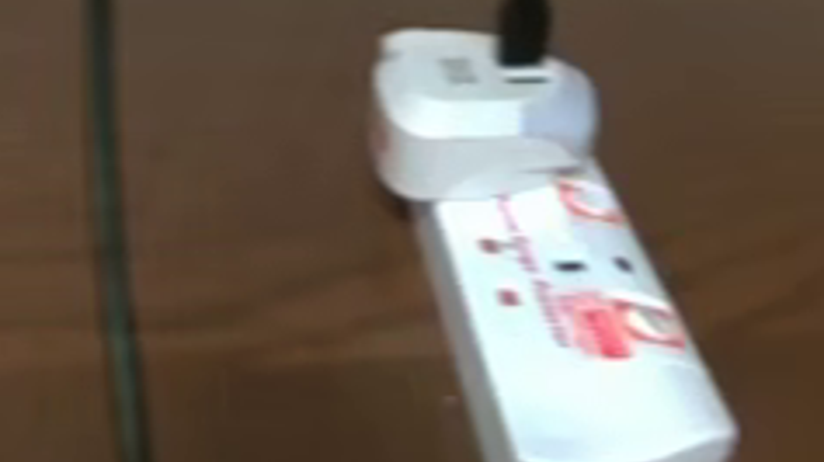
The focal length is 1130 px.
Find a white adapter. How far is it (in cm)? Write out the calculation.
Position in the image: (481, 126)
Endpoints: (373, 116), (596, 116)
Span in pixels = 596 - 373 = 223 px
Physical span ≈ 7.1 cm
Depth = focal length × physical span / span in pixels = 1130 × 7.1 / 223 = 36.0 cm
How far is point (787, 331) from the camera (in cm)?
36.1
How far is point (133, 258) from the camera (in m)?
0.35
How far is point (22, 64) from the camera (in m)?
0.43
